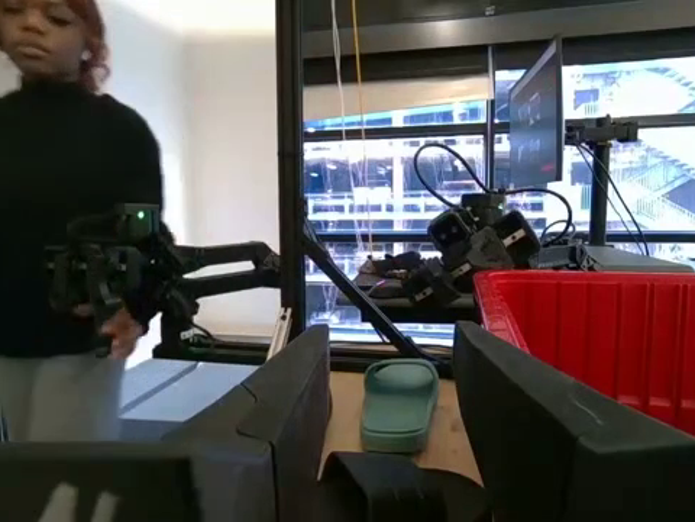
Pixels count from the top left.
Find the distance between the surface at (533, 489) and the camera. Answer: 6.9 centimetres
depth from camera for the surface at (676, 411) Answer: 52.4 centimetres
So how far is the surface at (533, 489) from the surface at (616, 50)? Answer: 482.7 centimetres
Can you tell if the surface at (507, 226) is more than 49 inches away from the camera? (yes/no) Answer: No
